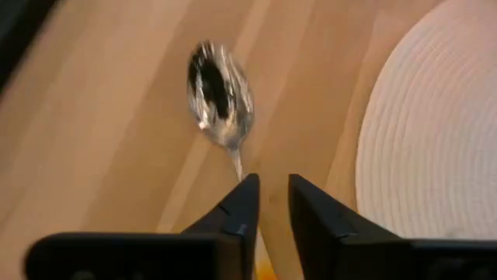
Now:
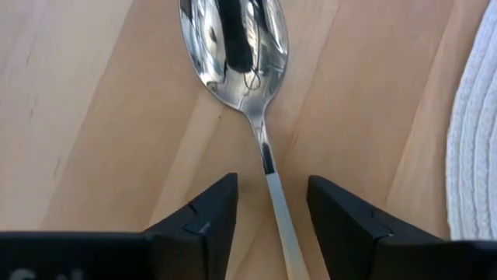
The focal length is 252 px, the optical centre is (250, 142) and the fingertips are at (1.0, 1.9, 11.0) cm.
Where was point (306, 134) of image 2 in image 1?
[266, 162]
